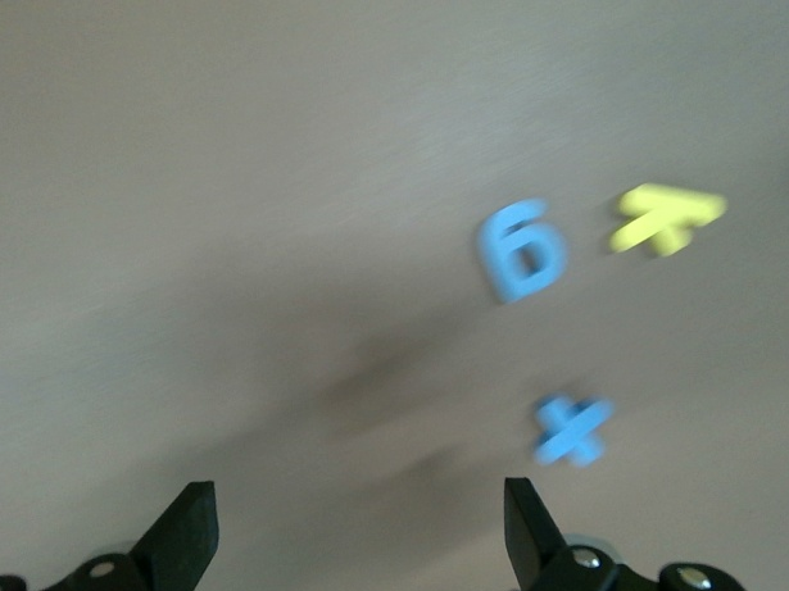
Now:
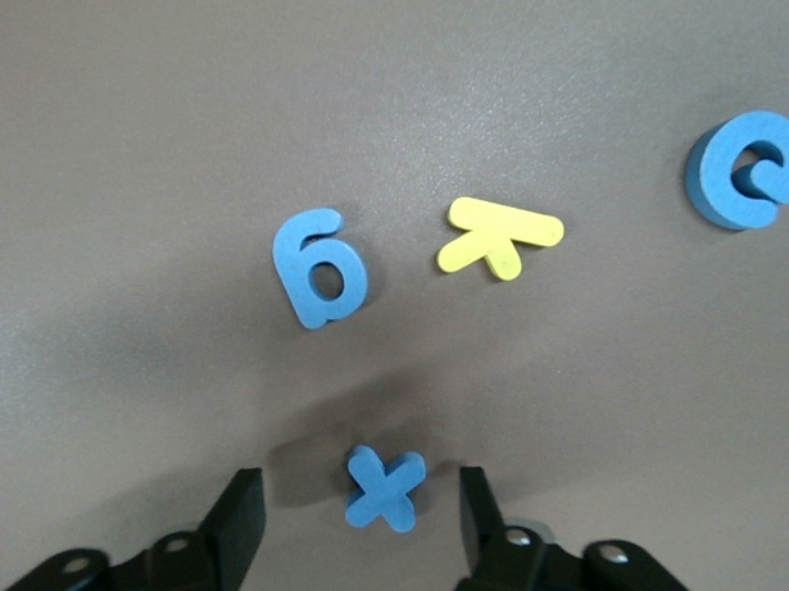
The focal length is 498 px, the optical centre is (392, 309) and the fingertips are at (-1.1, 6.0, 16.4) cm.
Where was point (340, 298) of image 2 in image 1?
[538, 274]
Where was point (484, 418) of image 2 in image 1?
[650, 366]
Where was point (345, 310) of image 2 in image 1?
[541, 284]
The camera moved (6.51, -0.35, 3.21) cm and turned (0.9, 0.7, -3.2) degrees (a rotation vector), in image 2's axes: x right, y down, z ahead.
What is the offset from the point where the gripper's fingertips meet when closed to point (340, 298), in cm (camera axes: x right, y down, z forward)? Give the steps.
Same point in image 1: (538, 274)
Lens distortion: small
Without the rotation = (538, 274) rotated by (-0.9, -0.7, 3.2) degrees = (533, 290)
Parallax in x = 533 - 340 = 193 px
Pixels from centre = 533 - 392 = 141 px
Depth = (focal length × move right - pixels from centre × move ahead) / parallax = (498 × 6.51 - 141 × 3.21) / 193 = (3241.98 - 452.61) / 193 = 2789.37 / 193 = 14.5 cm
Right of the camera = (x - centre x) × depth / focal length = (340 - 392) × 14.5 / 498 = -1.5 cm
Down from the camera = (y - centre y) × depth / focal length = (298 - 309) × 14.5 / 498 = -0.3 cm
From the fingertips = (right, down, depth) - fingertips = (-1.5, -0.3, 14.5) - (-1.1, 6.0, 16.4) = (-0.4, -6.3, -1.9) cm
Between the fingers? no
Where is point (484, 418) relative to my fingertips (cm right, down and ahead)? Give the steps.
Same point in image 1: (650, 366)
Lens distortion: small
Without the rotation = (650, 366) rotated by (-0.9, -0.7, 3.2) degrees = (639, 388)
Parallax in x = 639 - 484 = 155 px
Pixels from centre = 639 - 392 = 247 px
Depth = (focal length × move right - pixels from centre × move ahead) / parallax = (498 × 6.51 - 247 × 3.21) / 155 = (3241.98 - 792.87) / 155 = 2449.11 / 155 = 15.8 cm
Right of the camera = (x - centre x) × depth / focal length = (484 - 392) × 15.8 / 498 = 2.9 cm
Down from the camera = (y - centre y) × depth / focal length = (418 - 309) × 15.8 / 498 = 3.5 cm
From the fingertips = (right, down, depth) - fingertips = (2.9, 3.5, 15.8) - (-1.1, 6.0, 16.4) = (4.0, -2.5, -0.6) cm
Between the fingers? no
